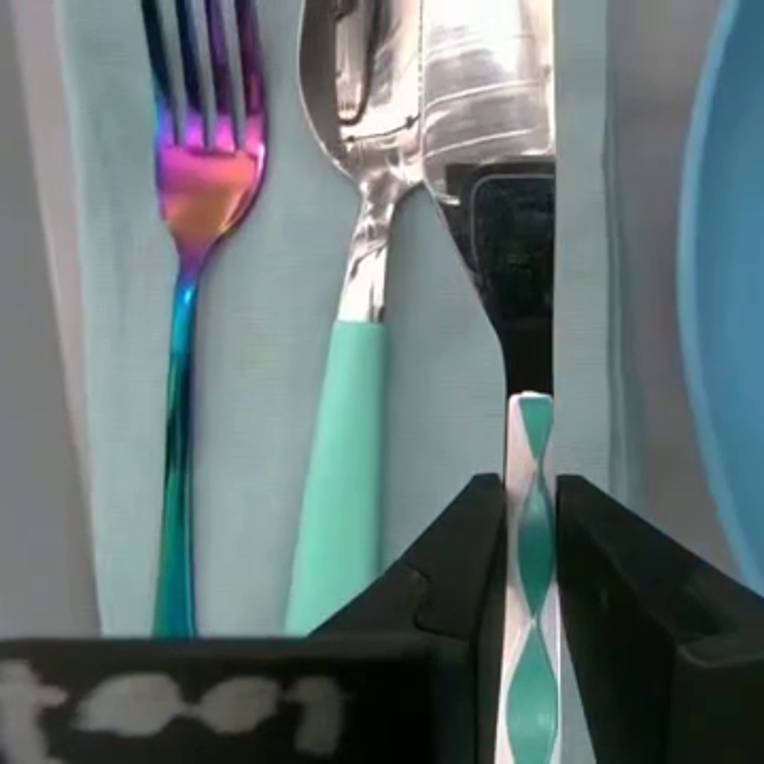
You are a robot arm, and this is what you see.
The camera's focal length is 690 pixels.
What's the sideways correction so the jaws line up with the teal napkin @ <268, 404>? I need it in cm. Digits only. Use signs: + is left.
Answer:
+5.6
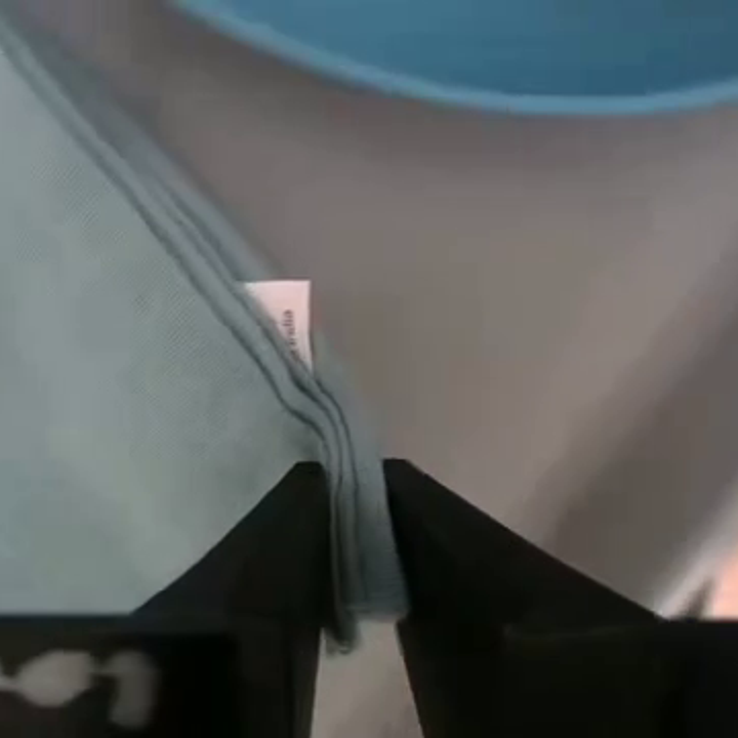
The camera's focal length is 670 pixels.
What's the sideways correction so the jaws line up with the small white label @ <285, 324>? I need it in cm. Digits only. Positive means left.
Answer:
+1.3
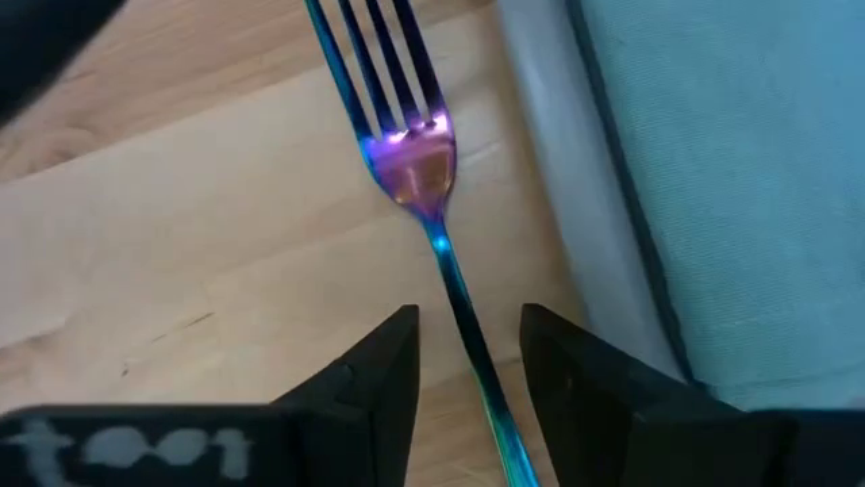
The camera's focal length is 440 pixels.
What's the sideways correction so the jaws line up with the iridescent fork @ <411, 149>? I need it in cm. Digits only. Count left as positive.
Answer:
+1.6
